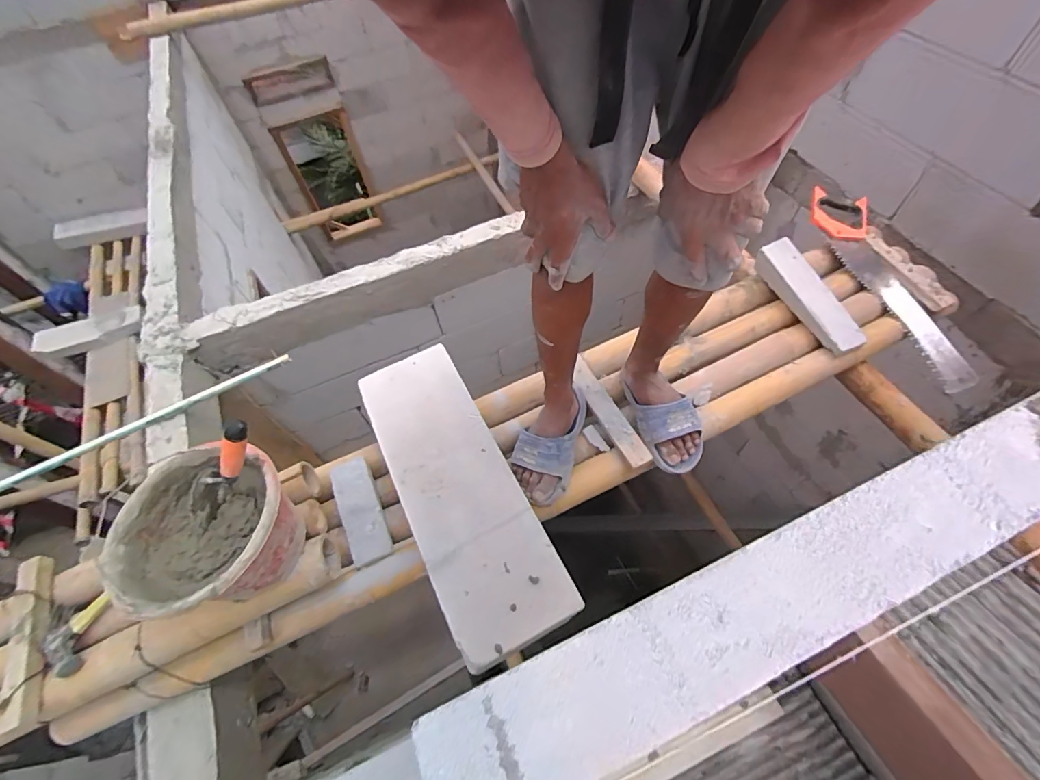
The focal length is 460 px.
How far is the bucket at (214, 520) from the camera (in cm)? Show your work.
Endpoints: (104, 538), (306, 538)
True span ≈ 30.5 cm
Span in pixels = 306 - 104 = 202 px
Distance = focal length * true span / span in pixels = 460 * 30.5 / 202 = 69.5 cm
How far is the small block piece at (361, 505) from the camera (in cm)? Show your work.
Endpoints: (346, 460), (376, 561)
True span ≈ 20.0 cm
Span in pixels = sqrt((376 - 346)^2 + (561 - 460)^2) = 105 px
Distance = focal length * true span / span in pixels = 460 * 20.0 / 105 = 87.6 cm
